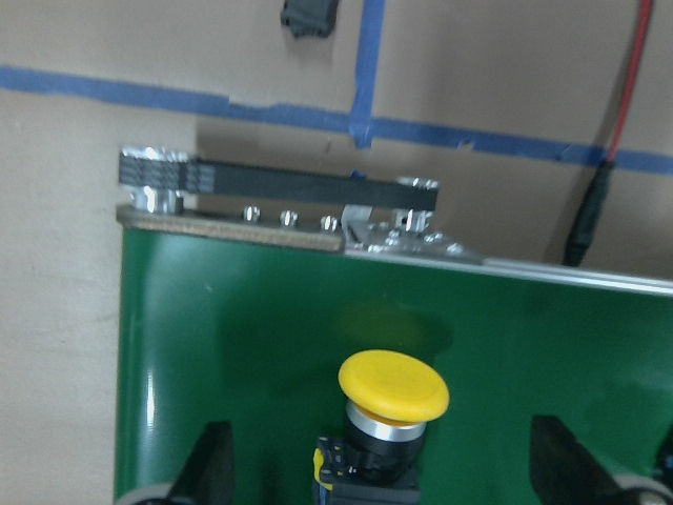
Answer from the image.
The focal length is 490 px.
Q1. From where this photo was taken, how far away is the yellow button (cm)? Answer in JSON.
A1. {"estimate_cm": 16.9}

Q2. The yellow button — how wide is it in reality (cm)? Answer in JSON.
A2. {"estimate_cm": 3.9}

